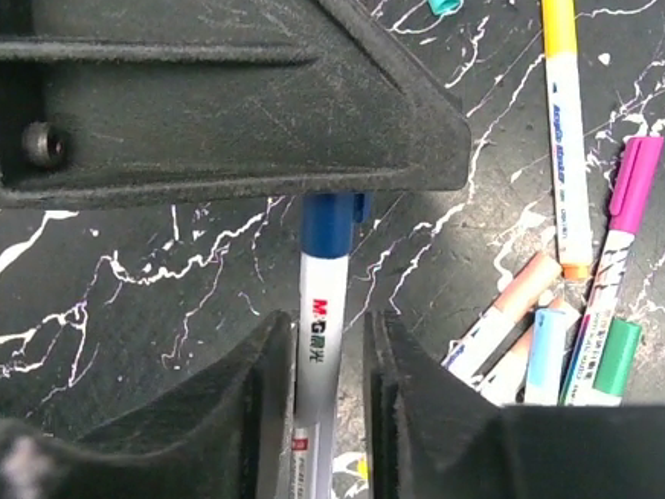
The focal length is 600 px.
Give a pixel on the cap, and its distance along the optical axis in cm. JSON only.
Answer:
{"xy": [330, 237], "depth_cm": 12.1}

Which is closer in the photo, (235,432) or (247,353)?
(235,432)

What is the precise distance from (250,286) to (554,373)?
0.135 meters

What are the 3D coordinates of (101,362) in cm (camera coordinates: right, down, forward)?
(-11.0, 5.4, 29.0)

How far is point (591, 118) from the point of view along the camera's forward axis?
24.7 centimetres

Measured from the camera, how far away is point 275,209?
0.274m

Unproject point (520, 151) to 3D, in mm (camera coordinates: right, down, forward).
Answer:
(80, -42, 252)

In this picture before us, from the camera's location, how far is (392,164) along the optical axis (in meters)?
0.108

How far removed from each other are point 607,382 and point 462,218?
88mm

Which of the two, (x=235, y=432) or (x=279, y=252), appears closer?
(x=235, y=432)

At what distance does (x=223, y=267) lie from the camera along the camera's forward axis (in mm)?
278

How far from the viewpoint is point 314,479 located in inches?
5.64

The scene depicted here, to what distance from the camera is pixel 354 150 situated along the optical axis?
0.352 feet

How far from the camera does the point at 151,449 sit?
6.4 centimetres

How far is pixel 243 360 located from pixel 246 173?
0.033m

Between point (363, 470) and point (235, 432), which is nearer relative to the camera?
point (235, 432)

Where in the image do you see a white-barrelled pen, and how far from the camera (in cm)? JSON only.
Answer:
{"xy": [314, 402], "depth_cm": 13.9}

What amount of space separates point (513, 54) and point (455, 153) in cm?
16.8

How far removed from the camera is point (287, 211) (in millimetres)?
272
